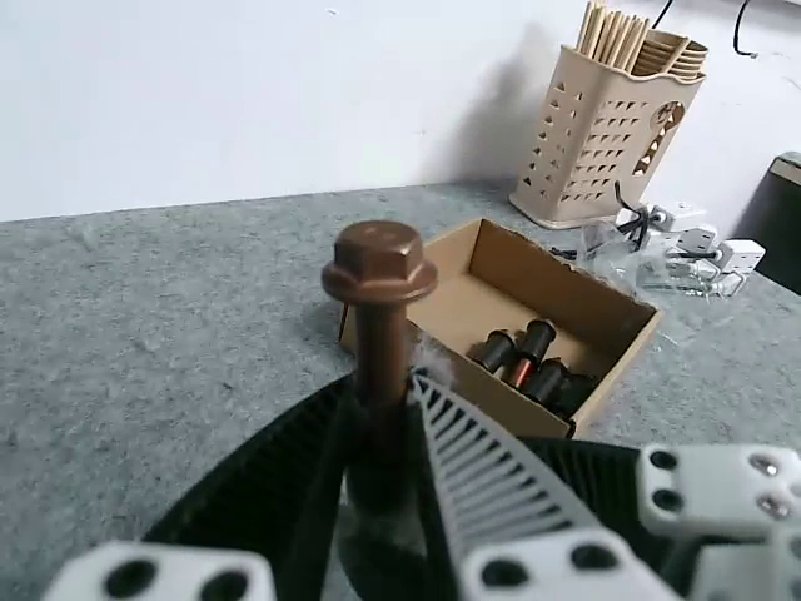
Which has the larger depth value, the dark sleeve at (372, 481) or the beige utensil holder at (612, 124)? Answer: The beige utensil holder
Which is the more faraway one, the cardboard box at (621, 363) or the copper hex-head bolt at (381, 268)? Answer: The cardboard box
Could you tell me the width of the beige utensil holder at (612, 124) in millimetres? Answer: 132 millimeters
